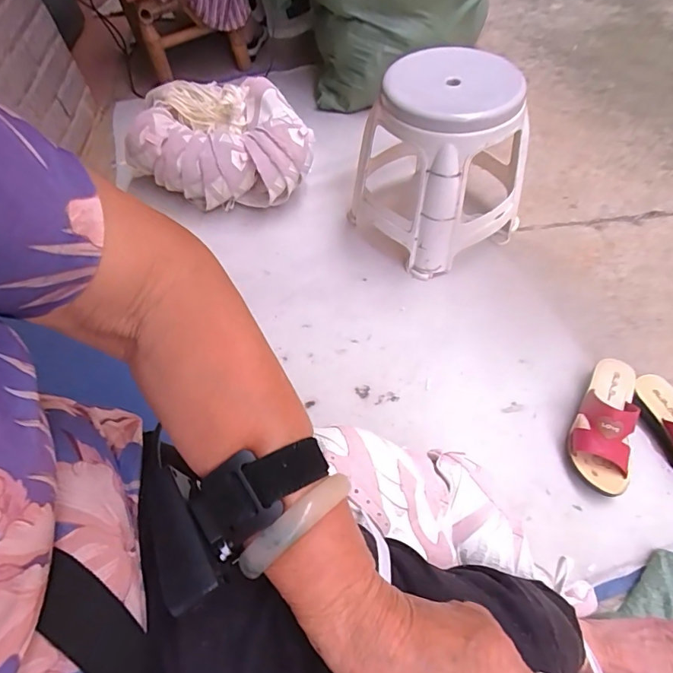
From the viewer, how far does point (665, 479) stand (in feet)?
2.20

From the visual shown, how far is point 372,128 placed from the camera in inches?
33.62

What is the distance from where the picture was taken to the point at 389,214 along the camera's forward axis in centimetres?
91.3

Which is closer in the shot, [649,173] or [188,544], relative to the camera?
[188,544]

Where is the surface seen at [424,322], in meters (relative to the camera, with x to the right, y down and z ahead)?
(0.169, -0.027, 0.864)

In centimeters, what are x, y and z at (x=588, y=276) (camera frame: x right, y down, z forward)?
(51.2, -12.1, 91.7)

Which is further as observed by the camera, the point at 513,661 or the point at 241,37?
the point at 241,37

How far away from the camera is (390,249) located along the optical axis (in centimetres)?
96.4

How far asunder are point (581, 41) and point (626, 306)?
1.11 metres

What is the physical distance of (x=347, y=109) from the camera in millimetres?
1297

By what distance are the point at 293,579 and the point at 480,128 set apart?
2.423 feet

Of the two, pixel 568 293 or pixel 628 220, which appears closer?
pixel 568 293

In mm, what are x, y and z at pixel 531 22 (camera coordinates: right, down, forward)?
(675, -1084, 1580)

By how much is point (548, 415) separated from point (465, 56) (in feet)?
2.09

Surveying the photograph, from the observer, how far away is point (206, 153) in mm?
981

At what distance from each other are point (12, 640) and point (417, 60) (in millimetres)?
930

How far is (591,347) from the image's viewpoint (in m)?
0.80

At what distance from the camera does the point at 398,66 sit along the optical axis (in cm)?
82.9

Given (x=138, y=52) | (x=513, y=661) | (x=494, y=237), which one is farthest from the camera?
(x=138, y=52)

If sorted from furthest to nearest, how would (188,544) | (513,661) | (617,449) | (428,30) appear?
(428,30) → (617,449) → (188,544) → (513,661)

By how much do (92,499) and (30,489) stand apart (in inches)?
3.18

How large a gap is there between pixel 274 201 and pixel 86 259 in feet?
3.03

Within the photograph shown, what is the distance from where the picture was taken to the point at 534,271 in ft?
3.06
